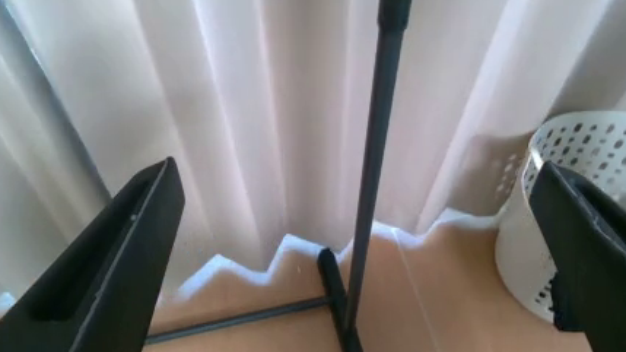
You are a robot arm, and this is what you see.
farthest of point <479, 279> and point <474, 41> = point <479, 279>
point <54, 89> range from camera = 23.3 inches
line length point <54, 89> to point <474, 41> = 22.8 inches
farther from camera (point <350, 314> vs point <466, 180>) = point <466, 180>
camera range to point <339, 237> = 41.8 inches
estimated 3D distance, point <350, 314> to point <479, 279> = 14.4 inches
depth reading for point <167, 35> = 24.3 inches
